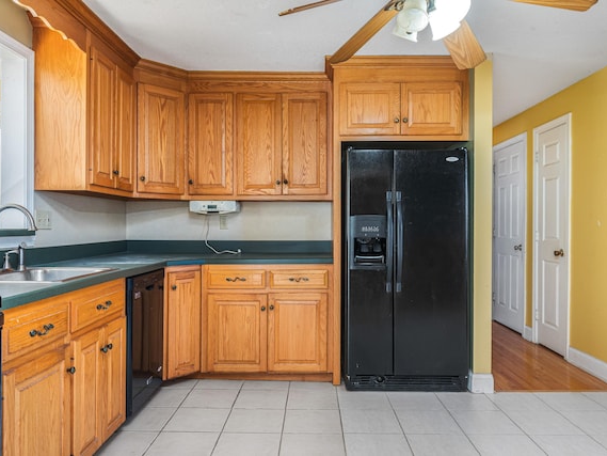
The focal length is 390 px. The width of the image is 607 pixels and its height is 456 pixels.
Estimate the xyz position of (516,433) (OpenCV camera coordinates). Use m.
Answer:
(1.17, 1.12, 2.11)

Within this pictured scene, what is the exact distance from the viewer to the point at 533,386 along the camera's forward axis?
274 centimetres

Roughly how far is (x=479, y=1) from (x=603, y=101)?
5.37 ft

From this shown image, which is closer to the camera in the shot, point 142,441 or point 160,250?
point 142,441

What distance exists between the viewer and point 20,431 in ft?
4.49

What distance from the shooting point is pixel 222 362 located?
9.27 feet

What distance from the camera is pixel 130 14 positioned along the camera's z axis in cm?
224

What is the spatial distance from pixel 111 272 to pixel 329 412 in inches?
58.5

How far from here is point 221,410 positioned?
2411 millimetres

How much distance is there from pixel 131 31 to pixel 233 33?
24.3 inches

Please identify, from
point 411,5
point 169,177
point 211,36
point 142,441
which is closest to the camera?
point 411,5

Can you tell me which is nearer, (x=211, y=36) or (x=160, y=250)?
(x=211, y=36)

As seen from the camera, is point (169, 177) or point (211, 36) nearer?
point (211, 36)

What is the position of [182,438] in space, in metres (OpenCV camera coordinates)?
(-0.64, 1.11, 2.09)

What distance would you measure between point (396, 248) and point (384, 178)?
48 centimetres

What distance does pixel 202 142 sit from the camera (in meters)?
3.08

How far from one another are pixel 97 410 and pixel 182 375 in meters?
0.92

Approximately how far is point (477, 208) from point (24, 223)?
112 inches

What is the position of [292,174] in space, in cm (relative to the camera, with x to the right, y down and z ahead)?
(-8, -42, 307)

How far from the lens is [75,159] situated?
2266 millimetres

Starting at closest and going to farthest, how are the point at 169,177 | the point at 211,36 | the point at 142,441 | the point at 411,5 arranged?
the point at 411,5, the point at 142,441, the point at 211,36, the point at 169,177

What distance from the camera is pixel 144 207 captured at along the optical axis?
11.1 ft

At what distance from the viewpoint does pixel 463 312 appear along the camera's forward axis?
2.66 m
